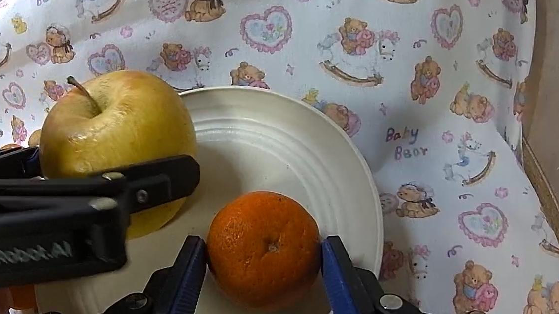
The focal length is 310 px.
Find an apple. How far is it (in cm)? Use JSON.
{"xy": [124, 117], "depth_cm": 12.1}
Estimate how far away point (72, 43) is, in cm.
19.7
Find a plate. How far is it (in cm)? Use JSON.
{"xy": [259, 140], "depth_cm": 18.4}
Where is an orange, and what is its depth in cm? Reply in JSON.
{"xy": [264, 254], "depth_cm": 10.7}
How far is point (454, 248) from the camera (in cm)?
14.1
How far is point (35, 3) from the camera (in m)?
0.164
